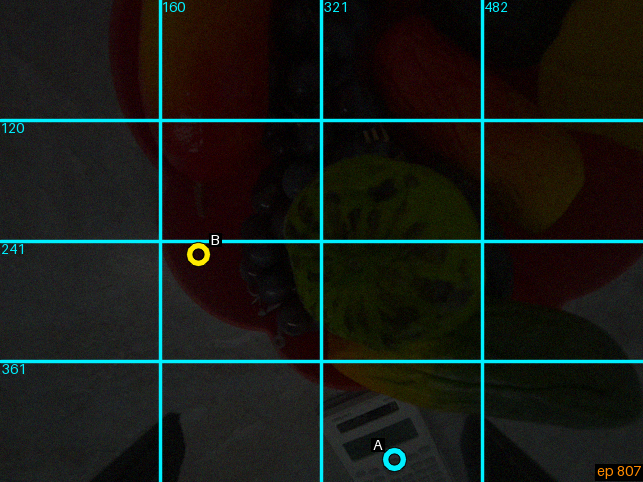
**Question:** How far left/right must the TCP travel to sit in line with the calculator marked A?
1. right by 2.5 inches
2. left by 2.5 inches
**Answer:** 1. right by 2.5 inches

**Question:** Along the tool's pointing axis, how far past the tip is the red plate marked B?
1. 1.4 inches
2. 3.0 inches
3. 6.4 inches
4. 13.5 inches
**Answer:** 2. 3.0 inches

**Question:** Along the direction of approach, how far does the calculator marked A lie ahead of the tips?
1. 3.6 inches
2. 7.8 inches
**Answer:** 1. 3.6 inches

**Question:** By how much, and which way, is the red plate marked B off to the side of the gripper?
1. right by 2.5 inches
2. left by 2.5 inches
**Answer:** 2. left by 2.5 inches

